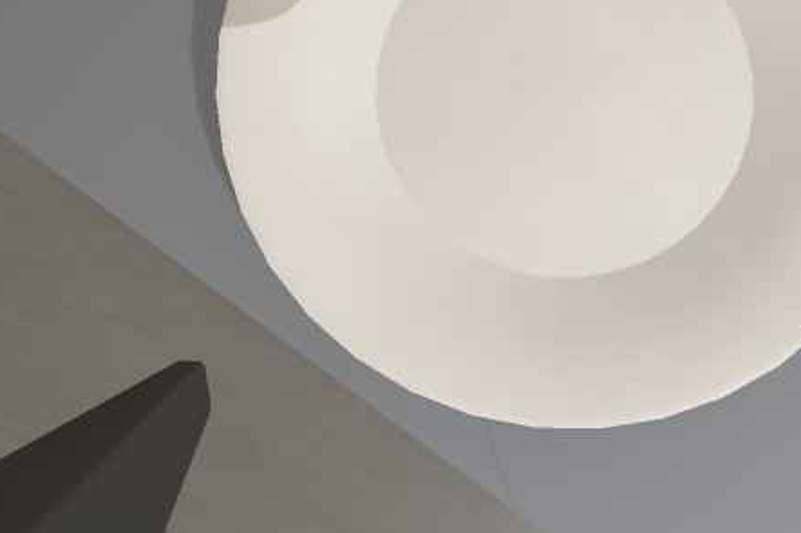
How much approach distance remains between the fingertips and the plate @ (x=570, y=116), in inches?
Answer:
roughly 6.2 in
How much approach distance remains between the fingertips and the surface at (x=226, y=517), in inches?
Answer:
roughly 3.6 in
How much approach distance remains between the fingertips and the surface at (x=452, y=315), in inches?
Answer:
roughly 4.5 in
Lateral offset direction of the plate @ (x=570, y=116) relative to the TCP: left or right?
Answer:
right
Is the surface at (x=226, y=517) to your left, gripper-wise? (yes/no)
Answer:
yes
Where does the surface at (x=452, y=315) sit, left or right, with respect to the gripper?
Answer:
left
